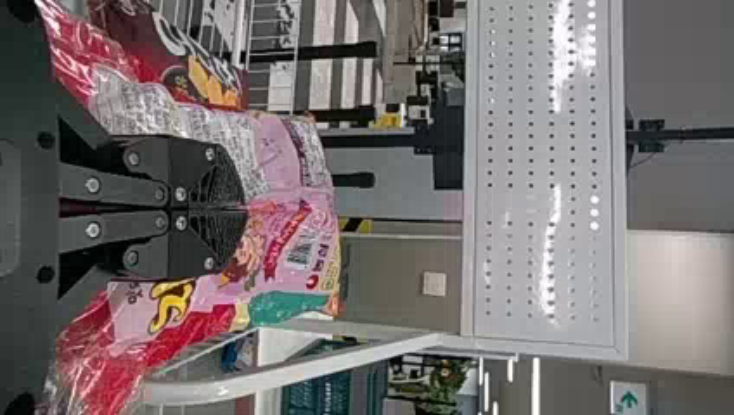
- Is the spot at (483, 101) less than 8 in from the camera? (yes/no)
- no
- Depth check: which is nearer the camera, the spot at (696, 367) or the spot at (611, 206)?
- the spot at (611, 206)
- Range to the spot at (307, 324), in inches?
- ~20.1 in
- Please report how much more distance separates the camera from the spot at (670, 242) than from the spot at (696, 139). Give it in inches.
- ~19.0 in
- Judging from the image, how far is the spot at (696, 367) from the spot at (450, 296), in inches?
- ~39.5 in
- Let me check the distance from the spot at (307, 324) to the spot at (670, 242). Give it in inches.
- ~68.3 in
- Distance of the spot at (450, 296) from the lens, in inches?
- ~77.0 in
